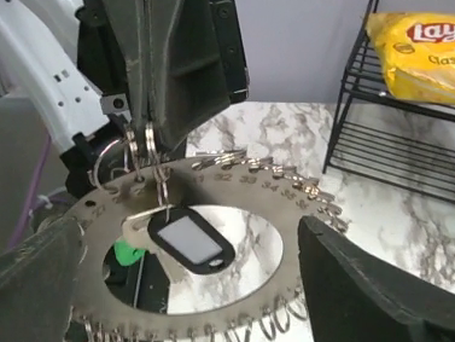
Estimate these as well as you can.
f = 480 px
Q: What forward distance along the approach axis separates the fingertips from the numbered metal disc? No need to be exact.
A: approx. 3 cm
Q: is the numbered metal disc more right than the gripper fingers
Reply YES or NO.
A: YES
